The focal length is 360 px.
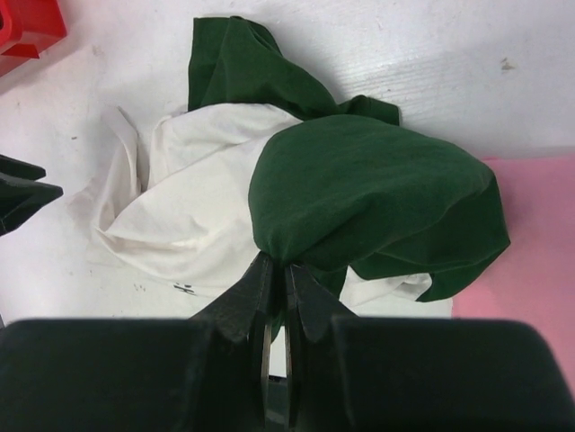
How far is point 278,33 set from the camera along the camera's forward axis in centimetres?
33.9

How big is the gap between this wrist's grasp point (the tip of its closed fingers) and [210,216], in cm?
24.6

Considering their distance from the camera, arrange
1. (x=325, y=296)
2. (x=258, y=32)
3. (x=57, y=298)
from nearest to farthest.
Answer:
(x=325, y=296)
(x=258, y=32)
(x=57, y=298)

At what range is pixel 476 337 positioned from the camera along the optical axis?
0.107 feet

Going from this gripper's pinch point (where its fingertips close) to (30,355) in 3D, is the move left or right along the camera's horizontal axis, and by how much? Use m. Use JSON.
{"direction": "left", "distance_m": 0.020}

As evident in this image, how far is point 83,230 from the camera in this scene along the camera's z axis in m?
0.537

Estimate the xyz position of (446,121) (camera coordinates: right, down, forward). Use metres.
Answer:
(0.137, -0.079, 0.298)

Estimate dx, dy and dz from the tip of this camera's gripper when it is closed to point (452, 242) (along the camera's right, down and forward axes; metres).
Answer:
(0.119, 0.001, 0.096)

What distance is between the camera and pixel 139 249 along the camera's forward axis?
1.369ft

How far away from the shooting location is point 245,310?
0.274 feet

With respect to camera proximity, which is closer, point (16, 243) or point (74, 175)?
point (74, 175)

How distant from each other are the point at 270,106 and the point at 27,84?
1.385 ft

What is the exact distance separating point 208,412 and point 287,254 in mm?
91

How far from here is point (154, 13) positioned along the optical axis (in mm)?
391

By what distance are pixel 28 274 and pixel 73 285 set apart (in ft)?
0.412

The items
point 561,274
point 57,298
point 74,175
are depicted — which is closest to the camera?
point 561,274

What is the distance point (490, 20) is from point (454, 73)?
0.043m

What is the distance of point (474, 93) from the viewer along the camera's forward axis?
11.21 inches

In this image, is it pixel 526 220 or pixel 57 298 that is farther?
pixel 57 298

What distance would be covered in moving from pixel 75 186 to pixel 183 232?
0.244m

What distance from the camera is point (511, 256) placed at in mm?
290

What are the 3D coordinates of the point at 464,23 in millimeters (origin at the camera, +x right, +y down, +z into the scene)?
(141, -151, 276)

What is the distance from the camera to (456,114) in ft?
0.964

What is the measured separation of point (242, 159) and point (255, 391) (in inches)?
11.42

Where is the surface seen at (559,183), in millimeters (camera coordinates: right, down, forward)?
(207, -24, 264)

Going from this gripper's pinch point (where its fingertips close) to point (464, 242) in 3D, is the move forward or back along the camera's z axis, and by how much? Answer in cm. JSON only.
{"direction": "forward", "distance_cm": 9.9}

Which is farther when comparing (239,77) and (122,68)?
(122,68)
